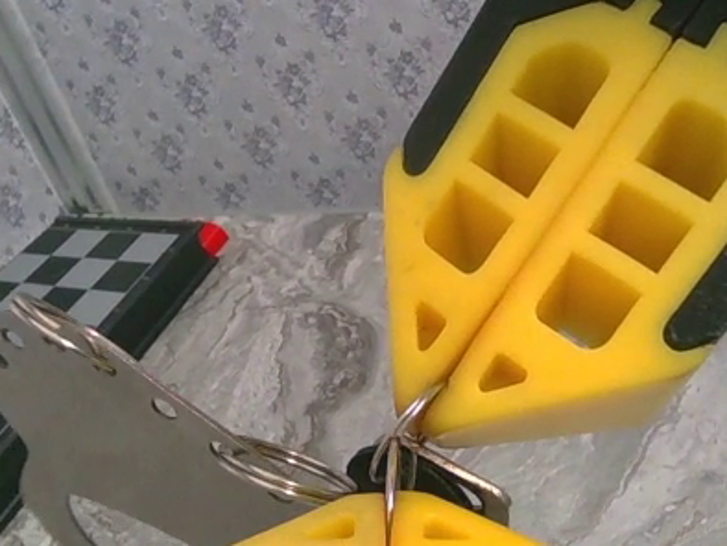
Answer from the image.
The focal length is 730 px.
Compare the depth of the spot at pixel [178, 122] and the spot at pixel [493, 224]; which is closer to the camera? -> The spot at pixel [493, 224].
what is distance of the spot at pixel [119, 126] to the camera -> Around 81.5 centimeters.
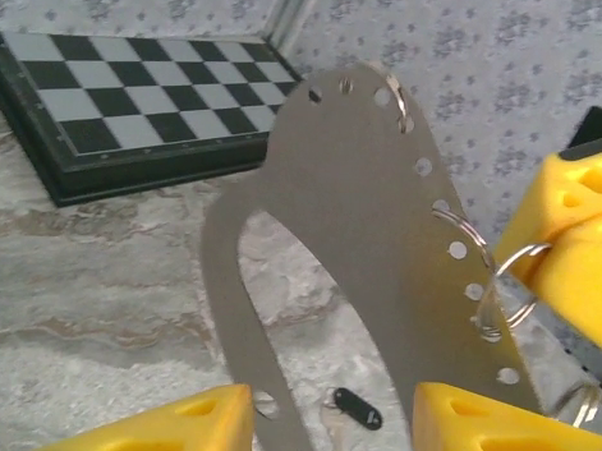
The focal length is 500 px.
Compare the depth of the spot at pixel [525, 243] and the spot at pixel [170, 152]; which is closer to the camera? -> The spot at pixel [525, 243].
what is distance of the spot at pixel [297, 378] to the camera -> Around 41.7 centimeters.
